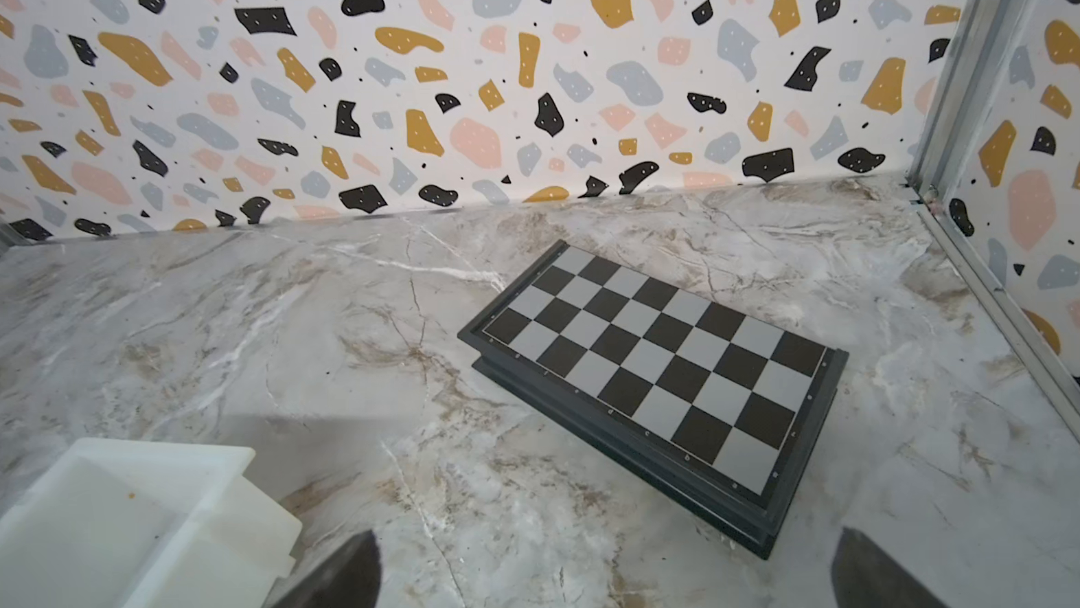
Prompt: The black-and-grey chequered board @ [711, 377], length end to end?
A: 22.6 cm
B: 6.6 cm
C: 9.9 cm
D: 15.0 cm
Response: A

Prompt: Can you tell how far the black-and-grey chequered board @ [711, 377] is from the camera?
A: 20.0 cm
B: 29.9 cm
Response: B

